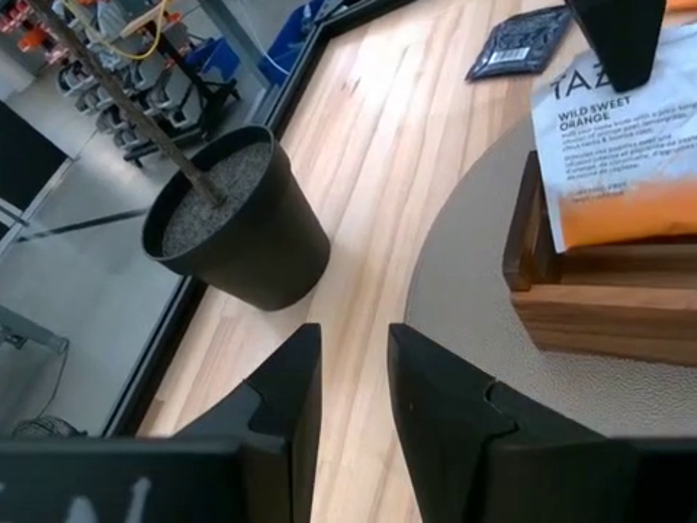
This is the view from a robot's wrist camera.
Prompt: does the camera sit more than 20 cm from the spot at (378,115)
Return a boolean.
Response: True

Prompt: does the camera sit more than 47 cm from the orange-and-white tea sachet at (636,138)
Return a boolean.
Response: False

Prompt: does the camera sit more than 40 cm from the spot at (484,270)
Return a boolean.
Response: False

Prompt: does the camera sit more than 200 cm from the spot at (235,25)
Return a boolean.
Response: True

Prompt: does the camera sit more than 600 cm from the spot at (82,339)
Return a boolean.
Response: False

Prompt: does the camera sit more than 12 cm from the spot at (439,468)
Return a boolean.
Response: False

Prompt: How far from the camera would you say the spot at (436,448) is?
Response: 7.5 cm.

